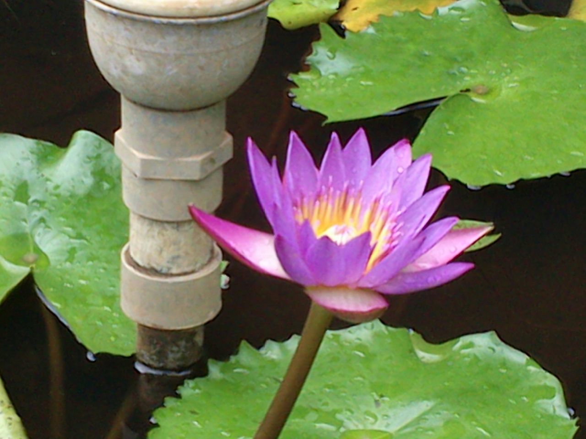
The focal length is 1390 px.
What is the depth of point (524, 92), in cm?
96.0
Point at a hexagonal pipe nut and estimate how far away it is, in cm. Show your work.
Pixel: (173, 164)
Endpoints: (120, 158), (231, 157)
Apparent size = √((231 - 120)² + (158 - 157)²) = 111 px
Actual size ≈ 5.4 cm
Depth = focal length × actual size / apparent size = 1390 × 5.4 / 111 = 67.6 cm
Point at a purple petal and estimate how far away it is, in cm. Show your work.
Pixel: (424, 278)
Endpoints: (377, 290), (473, 265)
Apparent size = √((473 - 377)² + (290 - 265)²) = 99 px
Actual size ≈ 3.9 cm
Depth = focal length × actual size / apparent size = 1390 × 3.9 / 99 = 54.8 cm
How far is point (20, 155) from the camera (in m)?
0.857
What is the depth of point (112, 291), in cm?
80.4
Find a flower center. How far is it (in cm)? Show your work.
Pixel: (349, 219)
Endpoints: (296, 200), (396, 236)
Apparent size = √((396 - 296)² + (236 - 200)²) = 106 px
Actual size ≈ 4.3 cm
Depth = focal length × actual size / apparent size = 1390 × 4.3 / 106 = 56.4 cm
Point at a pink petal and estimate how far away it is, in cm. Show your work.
Pixel: (242, 243)
Endpoints: (189, 208), (289, 277)
Apparent size = √((289 - 189)² + (277 - 208)²) = 121 px
Actual size ≈ 4.9 cm
Depth = focal length × actual size / apparent size = 1390 × 4.9 / 121 = 56.3 cm
